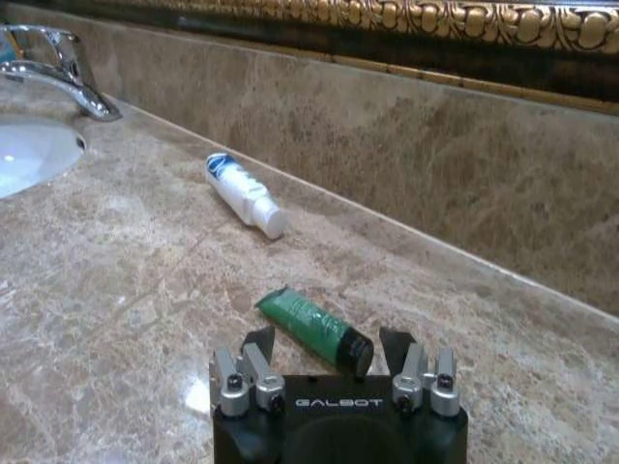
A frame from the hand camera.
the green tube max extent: 9.4 cm
